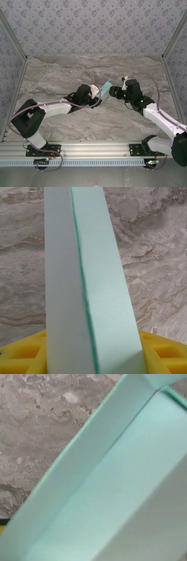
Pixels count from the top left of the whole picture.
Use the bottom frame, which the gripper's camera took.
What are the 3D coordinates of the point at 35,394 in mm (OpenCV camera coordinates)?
(-86, -109, 460)

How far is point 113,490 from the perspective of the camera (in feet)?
0.523

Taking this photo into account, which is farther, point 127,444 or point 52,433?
point 52,433

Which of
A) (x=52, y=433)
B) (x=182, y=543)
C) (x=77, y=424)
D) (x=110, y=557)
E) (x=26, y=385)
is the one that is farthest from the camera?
(x=26, y=385)

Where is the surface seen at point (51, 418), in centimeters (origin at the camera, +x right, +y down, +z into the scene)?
(-5.6, -6.7, 41.7)

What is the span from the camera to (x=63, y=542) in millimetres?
171

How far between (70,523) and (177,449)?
7.1 cm

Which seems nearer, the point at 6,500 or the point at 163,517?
the point at 163,517

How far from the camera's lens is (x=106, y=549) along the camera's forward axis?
163mm

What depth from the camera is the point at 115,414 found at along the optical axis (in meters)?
0.148

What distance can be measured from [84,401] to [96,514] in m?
0.246

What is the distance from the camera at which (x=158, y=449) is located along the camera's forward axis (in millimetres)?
151

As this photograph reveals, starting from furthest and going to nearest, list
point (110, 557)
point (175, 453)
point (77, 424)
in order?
point (77, 424)
point (110, 557)
point (175, 453)

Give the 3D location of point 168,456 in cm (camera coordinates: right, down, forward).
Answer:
(3.8, -0.6, 14.9)

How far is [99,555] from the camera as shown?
164mm

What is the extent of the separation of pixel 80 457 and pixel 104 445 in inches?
0.56

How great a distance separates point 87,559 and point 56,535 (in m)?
0.023

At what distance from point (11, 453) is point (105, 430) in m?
0.324

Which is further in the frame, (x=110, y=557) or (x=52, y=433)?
(x=52, y=433)

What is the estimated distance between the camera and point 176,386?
30.0 centimetres

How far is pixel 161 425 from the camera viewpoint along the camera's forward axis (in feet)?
0.498

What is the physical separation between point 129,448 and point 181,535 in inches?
3.20

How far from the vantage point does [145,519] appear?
16.4cm
